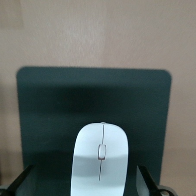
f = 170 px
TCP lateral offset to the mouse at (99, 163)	1.2 cm to the right
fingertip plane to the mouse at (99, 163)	1.6 cm
